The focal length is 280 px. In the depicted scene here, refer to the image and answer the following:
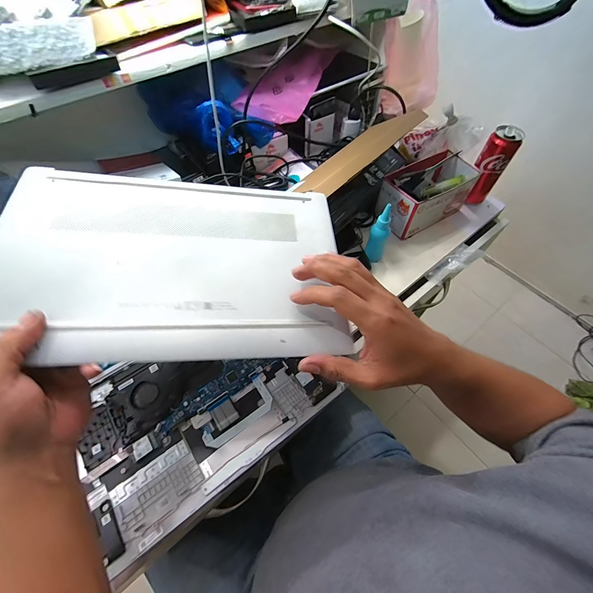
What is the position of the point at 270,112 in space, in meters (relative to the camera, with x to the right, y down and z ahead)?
(-0.047, -0.339, 0.522)

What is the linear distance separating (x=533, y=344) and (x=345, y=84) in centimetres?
132.7

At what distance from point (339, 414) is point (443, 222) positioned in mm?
456

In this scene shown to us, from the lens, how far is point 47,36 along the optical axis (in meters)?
0.321

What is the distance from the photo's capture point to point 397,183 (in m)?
0.535

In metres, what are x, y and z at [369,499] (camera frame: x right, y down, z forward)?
(0.078, 0.216, 0.305)

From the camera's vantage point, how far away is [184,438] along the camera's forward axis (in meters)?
0.382

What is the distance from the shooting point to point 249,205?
363 millimetres

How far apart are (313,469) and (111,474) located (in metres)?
0.349

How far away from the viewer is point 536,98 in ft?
2.737

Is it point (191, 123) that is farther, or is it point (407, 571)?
point (191, 123)

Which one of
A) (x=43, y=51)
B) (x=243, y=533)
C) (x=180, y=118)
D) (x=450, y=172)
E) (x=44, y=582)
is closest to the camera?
(x=44, y=582)

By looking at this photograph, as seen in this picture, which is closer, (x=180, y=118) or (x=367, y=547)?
(x=367, y=547)

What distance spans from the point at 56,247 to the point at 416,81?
0.891 metres

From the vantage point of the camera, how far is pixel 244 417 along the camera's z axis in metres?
0.397

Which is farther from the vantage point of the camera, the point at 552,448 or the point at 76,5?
the point at 76,5

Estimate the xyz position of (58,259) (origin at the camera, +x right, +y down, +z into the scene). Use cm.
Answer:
(-23.0, -3.6, 27.6)

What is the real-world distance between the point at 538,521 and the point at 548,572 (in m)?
0.027

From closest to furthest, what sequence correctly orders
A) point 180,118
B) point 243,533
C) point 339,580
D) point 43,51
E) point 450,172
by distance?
point 339,580, point 43,51, point 243,533, point 180,118, point 450,172

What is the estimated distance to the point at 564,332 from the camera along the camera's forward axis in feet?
4.158

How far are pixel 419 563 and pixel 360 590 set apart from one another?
0.065m

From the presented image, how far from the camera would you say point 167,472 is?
364mm

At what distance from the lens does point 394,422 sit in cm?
105.7
